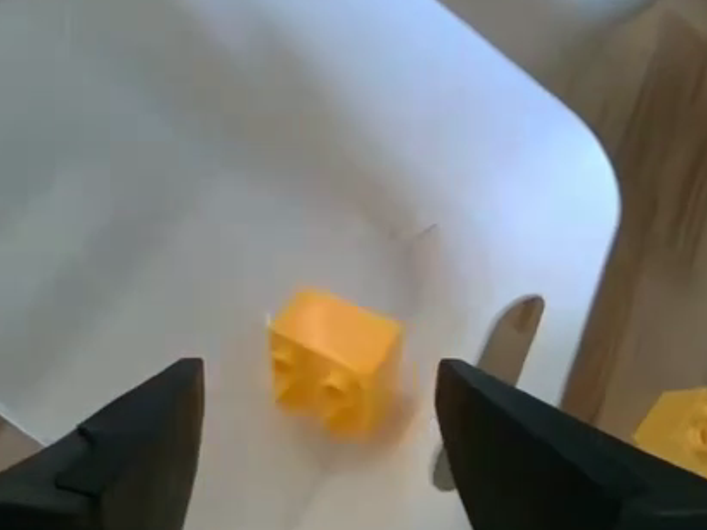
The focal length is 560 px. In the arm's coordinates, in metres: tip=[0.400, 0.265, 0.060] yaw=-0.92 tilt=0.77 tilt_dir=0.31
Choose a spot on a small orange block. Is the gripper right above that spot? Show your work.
Small orange block: pixel (334, 343)
Spot straight below the gripper: (244, 432)
Offset right in the image ~ 0.018 m
Offset up in the image ~ 0.020 m
Image right, in the arm's axes = (cos(yaw), sin(yaw)) = (cos(-0.92), sin(-0.92)) = (0.606, -0.796)
Image up, in the arm's axes = (-sin(yaw), cos(yaw)) = (0.796, 0.606)
Move = offset right * image right + offset up * image up = 0.018 * (0.606, -0.796) + 0.020 * (0.796, 0.606) = (0.027, -0.002) m
Target = tip + move = (0.400, 0.265) + (0.027, -0.002) = (0.427, 0.263) m
Length of the move = sqrt(0.027**2 + (-0.002)**2) = 0.027 m
Lined up (within 0.02 m)? 0.027 >= 0.02, so no
